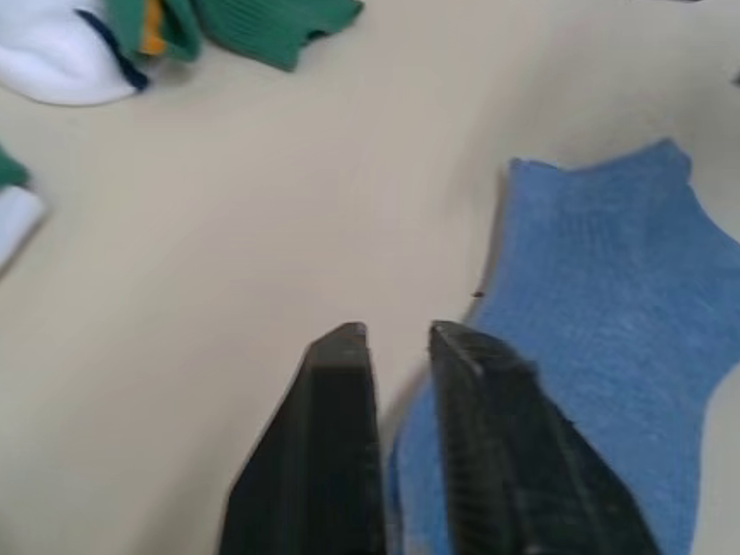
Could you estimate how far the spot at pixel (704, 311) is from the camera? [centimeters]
23.9 centimeters
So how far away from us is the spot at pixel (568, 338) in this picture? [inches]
8.5 inches
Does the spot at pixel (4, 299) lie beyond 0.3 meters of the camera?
no
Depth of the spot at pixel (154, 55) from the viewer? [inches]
9.4 inches
